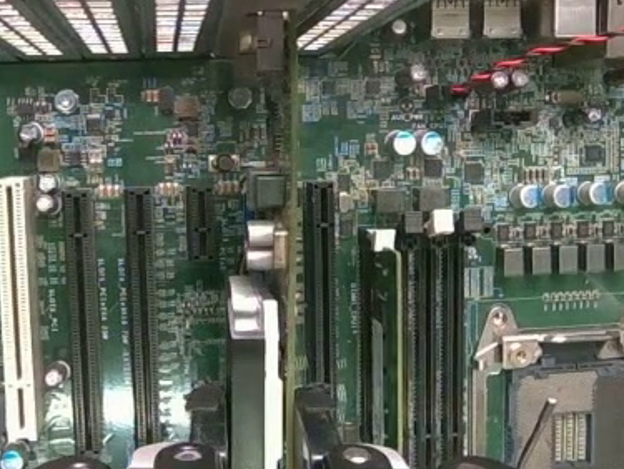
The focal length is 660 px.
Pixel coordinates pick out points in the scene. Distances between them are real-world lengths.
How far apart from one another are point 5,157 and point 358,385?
0.147 meters

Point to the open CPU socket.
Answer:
(564, 408)

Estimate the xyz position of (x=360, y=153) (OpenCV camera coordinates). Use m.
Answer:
(0.017, -0.029, 0.235)

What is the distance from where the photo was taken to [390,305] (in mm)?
216

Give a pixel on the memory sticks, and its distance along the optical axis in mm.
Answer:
[385, 315], 220 mm

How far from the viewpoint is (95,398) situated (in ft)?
0.735

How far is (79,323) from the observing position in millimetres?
220

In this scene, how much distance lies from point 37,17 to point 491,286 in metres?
0.183

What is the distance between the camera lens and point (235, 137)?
224mm

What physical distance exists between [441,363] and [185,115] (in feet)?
0.422

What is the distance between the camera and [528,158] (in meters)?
0.249

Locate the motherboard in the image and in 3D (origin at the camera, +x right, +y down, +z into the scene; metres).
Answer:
[143, 140], at (-0.057, -0.032, 0.218)

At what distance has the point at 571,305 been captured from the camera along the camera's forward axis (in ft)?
0.852

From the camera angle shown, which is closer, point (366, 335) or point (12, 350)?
point (12, 350)

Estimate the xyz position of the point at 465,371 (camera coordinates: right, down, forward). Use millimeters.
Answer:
(55, 50, 253)

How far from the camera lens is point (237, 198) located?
0.227 m

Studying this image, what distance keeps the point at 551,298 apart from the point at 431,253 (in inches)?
2.03

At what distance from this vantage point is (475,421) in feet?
0.840

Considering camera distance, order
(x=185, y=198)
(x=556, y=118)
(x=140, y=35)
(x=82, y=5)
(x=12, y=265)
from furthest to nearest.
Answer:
(x=556, y=118)
(x=185, y=198)
(x=12, y=265)
(x=140, y=35)
(x=82, y=5)

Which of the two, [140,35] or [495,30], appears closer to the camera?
[140,35]
